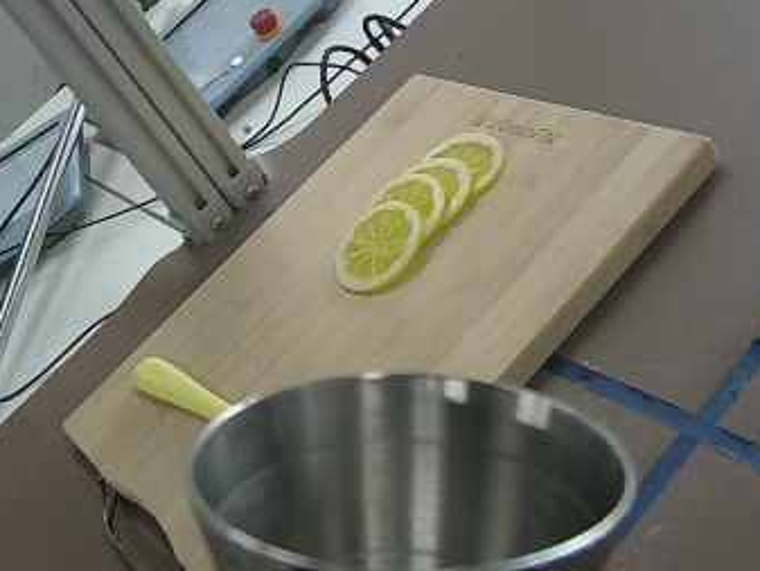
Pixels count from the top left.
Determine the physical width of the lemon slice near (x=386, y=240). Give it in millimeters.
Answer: That'd be about 60 mm.
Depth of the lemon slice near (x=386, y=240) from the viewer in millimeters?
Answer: It's roughly 593 mm from the lens.
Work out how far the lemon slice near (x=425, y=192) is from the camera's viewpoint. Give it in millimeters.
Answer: Depth: 601 mm.
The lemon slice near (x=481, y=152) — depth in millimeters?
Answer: I'd estimate 616 mm.
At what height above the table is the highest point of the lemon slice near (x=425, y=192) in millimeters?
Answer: It reaches 27 mm.
